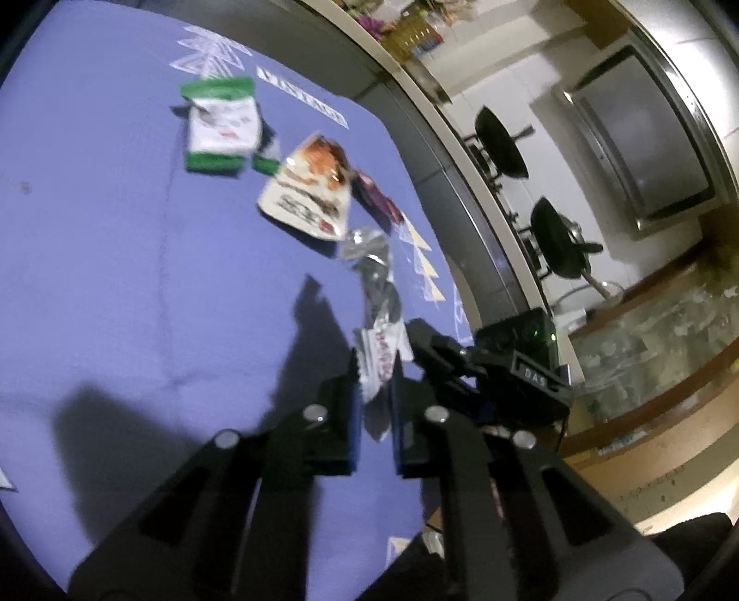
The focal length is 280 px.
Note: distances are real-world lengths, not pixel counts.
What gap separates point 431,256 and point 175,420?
0.388 metres

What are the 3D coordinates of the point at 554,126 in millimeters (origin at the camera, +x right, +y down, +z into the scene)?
(828, -758, 943)

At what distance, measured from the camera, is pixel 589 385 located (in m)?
0.646

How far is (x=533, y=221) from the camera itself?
860 millimetres

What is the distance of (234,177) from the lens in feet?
0.566

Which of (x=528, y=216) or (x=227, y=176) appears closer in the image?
(x=227, y=176)

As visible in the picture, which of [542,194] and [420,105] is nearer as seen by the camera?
[420,105]

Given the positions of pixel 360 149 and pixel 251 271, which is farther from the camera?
pixel 360 149

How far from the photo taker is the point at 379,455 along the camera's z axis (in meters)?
0.189

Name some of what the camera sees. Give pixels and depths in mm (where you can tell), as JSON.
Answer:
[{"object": "stove", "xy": [480, 160]}, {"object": "dark red wrapper", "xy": [377, 201], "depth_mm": 305}, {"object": "purple tablecloth", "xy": [139, 259], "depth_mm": 103}]

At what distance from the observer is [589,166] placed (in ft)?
2.995

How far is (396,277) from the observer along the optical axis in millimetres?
312

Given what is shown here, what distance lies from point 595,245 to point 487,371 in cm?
65.0

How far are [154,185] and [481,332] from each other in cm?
31.0

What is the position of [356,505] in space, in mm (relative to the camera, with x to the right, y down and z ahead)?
(-11, 142, 152)

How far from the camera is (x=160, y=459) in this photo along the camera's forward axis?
7.9 centimetres

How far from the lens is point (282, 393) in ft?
0.485

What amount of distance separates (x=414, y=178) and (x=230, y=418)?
79.6cm
